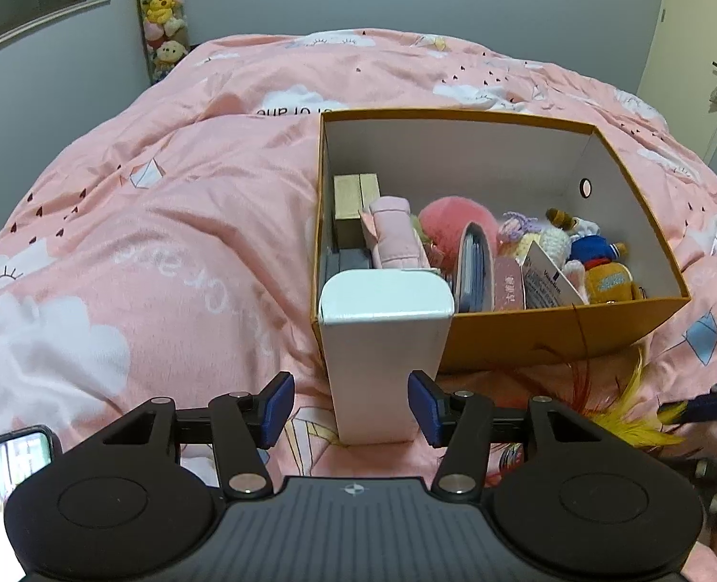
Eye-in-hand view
Along the camera's viewing axis, pixel 533,108 is 66.5 centimetres out.
The range from the camera to pixel 73,331 is 14.7 centimetres.
Comparing how far pixel 395,475 and pixel 95,328 are from the camera, the nearer is pixel 95,328.
